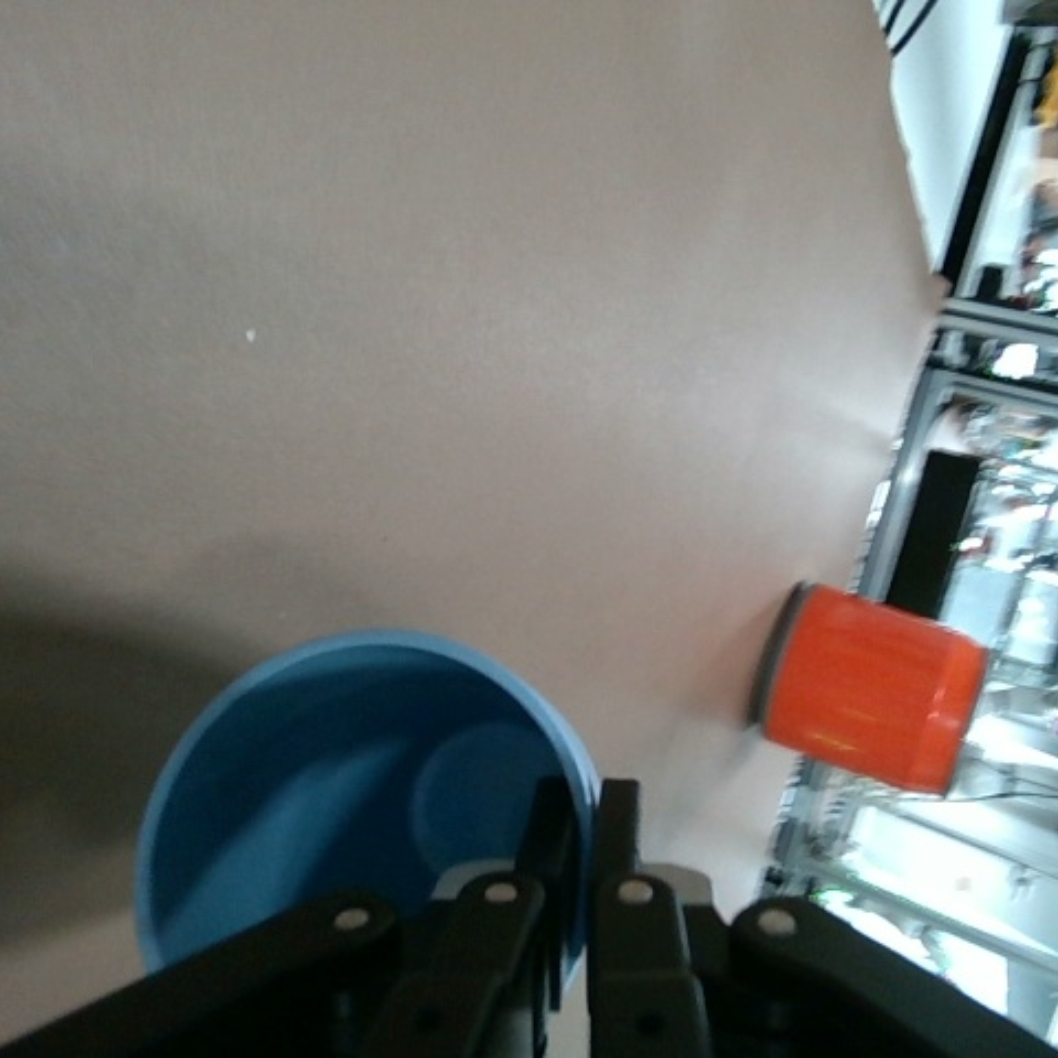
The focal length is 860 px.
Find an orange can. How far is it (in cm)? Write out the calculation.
Pixel: (867, 684)
Edges: (841, 765), (893, 609)
Apparent size = √((893 - 841)² + (765 - 609)²) = 164 px
Real size ≈ 16.8 cm
Depth = focal length · real size / apparent size = 860 · 16.8 / 164 = 88.1 cm
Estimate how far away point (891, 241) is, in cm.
86.2
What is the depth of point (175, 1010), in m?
0.09
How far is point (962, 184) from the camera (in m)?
1.25
